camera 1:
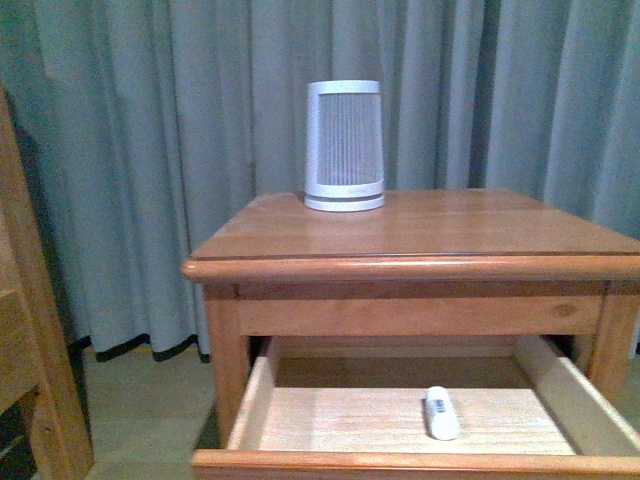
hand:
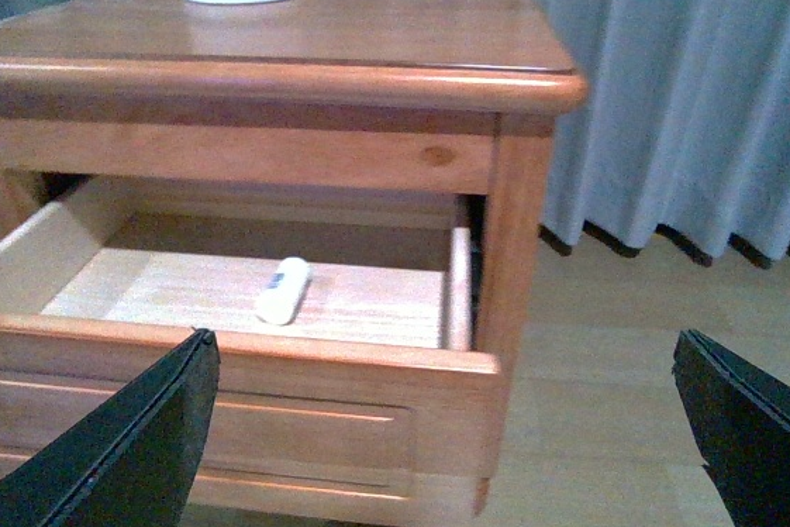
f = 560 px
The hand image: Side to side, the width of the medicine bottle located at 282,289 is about 33 mm.
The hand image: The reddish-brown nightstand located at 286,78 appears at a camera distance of 357 mm.
